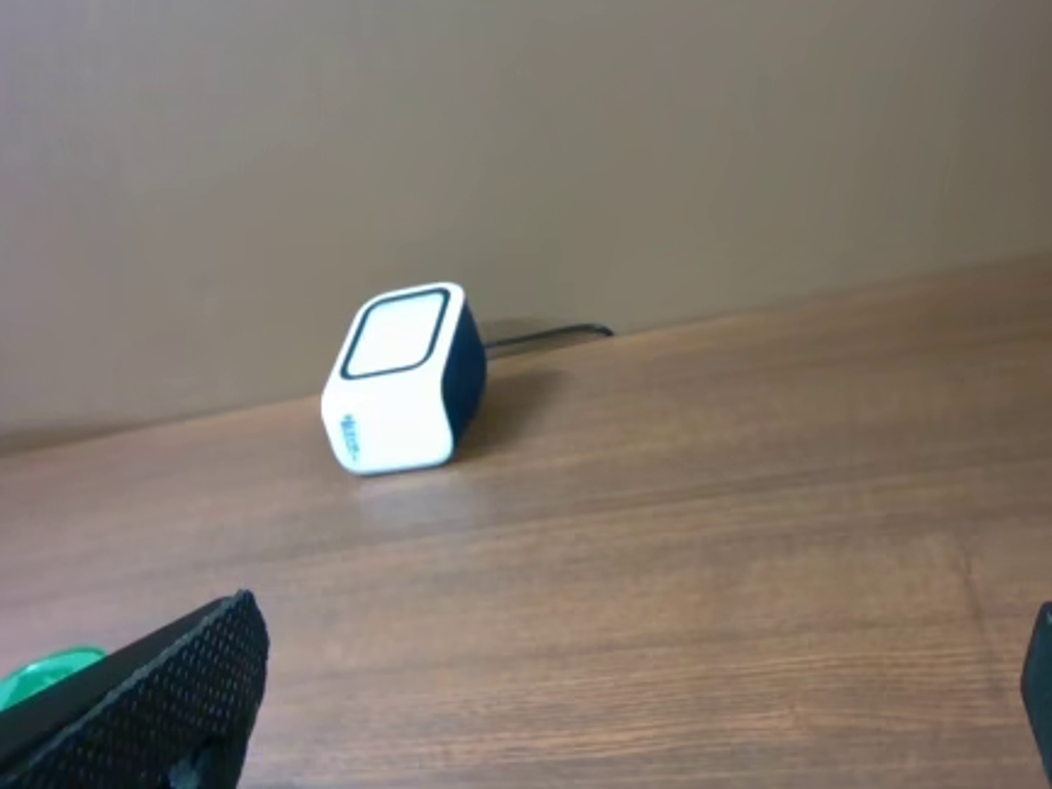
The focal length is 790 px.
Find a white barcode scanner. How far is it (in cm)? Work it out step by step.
Pixel: (405, 383)
Edge pixels: (326, 390), (485, 367)
Size in the image = √((485 - 326)² + (390 - 367)²) = 161 px
Real size ≈ 11.1 cm
Depth = focal length × real size / size in the image = 790 × 11.1 / 161 = 54.5 cm
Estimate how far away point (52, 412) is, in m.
0.734
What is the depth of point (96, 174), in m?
0.621
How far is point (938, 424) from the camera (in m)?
0.430
